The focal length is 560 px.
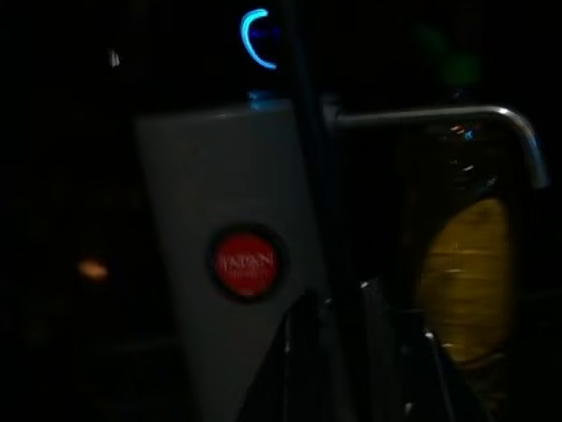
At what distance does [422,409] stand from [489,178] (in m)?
0.338

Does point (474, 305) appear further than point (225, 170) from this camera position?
Yes

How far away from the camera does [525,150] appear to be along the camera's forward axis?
10.12 inches

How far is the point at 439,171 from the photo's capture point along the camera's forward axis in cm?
38.1

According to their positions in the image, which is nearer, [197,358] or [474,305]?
[197,358]

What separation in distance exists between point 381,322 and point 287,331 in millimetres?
16

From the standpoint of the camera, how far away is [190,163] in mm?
301

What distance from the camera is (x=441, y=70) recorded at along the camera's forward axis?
14.48 inches

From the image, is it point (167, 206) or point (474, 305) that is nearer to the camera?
point (167, 206)

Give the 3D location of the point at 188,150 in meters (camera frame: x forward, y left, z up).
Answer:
(0.299, 0.049, 0.032)

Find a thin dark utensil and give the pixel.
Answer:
[315, 148]

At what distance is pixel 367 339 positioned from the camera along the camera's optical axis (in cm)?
9.0

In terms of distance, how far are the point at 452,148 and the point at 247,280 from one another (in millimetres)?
170

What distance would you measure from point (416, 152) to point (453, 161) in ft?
0.084

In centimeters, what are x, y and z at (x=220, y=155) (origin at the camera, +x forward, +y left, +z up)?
(29.7, 3.2, 3.0)

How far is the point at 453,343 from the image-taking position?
16.70 inches

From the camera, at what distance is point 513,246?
16.17 inches

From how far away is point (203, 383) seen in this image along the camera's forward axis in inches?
13.56
